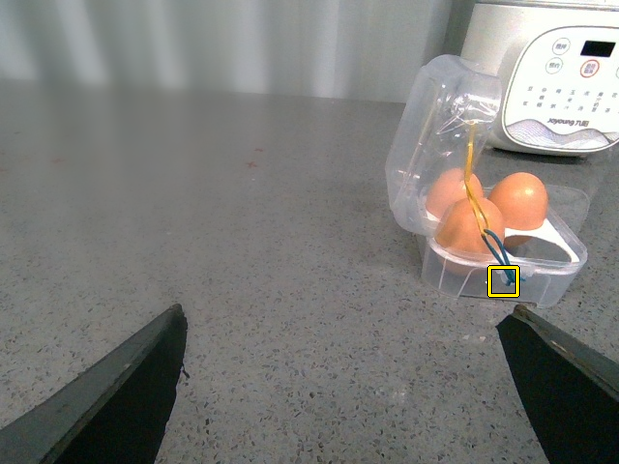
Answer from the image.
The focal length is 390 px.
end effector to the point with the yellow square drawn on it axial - 11.3 centimeters
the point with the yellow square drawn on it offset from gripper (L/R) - 11.1 centimeters right
